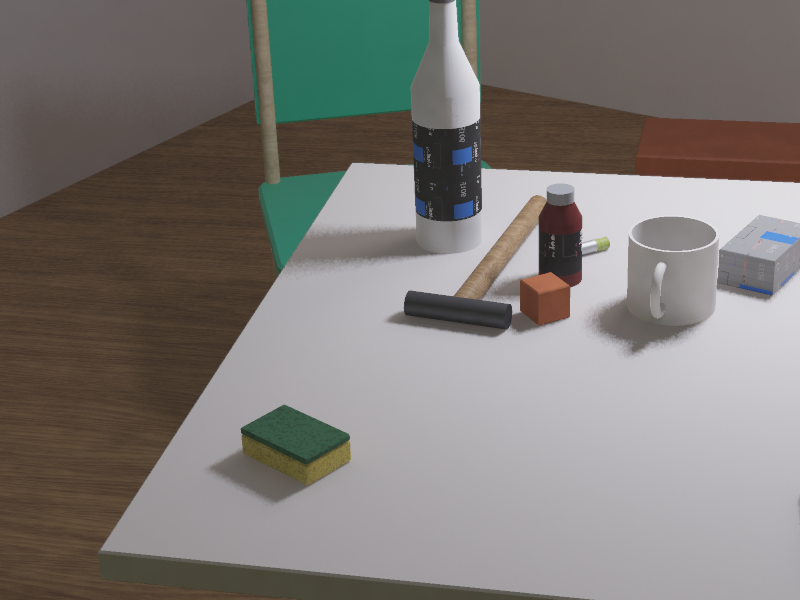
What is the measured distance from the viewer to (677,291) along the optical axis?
5.444ft

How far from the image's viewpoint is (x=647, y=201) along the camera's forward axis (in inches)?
77.33

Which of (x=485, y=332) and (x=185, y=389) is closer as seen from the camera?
(x=485, y=332)

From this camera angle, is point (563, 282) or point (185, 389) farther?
point (185, 389)

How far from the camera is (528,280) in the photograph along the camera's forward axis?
5.573ft

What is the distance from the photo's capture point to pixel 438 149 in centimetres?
180.0

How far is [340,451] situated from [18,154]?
2873 millimetres

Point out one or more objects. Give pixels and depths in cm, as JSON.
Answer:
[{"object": "bottle", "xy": [561, 235], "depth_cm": 173.6}, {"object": "box", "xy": [761, 255], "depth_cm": 172.4}]

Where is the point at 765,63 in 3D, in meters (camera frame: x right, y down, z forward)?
(0.965, -0.624, 4.327)

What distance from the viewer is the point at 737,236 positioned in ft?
5.803

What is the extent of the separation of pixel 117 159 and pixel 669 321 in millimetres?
2974

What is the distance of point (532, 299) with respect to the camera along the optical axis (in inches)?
66.38

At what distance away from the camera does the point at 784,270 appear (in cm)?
174.1

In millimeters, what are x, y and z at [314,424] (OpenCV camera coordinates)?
(-77, 112, 1476)

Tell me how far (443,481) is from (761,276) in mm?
486

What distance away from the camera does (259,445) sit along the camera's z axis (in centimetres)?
146.3

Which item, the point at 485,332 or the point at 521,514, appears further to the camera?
the point at 485,332

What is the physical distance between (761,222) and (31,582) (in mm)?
1490
